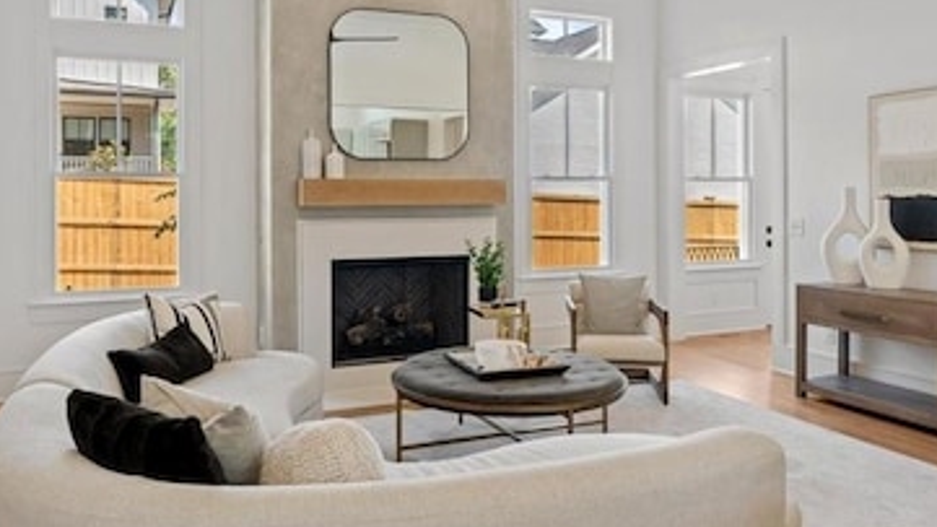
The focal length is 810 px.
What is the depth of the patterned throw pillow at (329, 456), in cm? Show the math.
Edges: (262, 457), (382, 453)
Real span ≈ 27.3 cm
Span in the image = √((382 - 262)² + (457 - 453)²) = 120 px
Distance from the camera = focal length · real span / span in the image = 810 · 27.3 / 120 = 184.3 cm
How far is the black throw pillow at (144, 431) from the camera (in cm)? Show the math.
Edges: (67, 424), (220, 464)
Real span ≈ 33.9 cm
Span in the image = √((220 - 67)² + (464 - 424)²) = 158 px
Distance from the camera = focal length · real span / span in the image = 810 · 33.9 / 158 = 173.8 cm
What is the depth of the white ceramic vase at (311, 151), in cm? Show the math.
Edges: (311, 131), (311, 180)
Real span ≈ 32.0 cm
Span in the image = 180 - 131 = 49 px
Distance from the camera = focal length · real span / span in the image = 810 · 32.0 / 49 = 529.0 cm
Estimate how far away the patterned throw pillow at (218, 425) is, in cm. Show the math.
Edges: (144, 377), (258, 483)
Real span ≈ 35.7 cm
Span in the image = √((258 - 144)² + (483 - 377)²) = 156 px
Distance from the camera = focal length · real span / span in the image = 810 · 35.7 / 156 = 185.4 cm
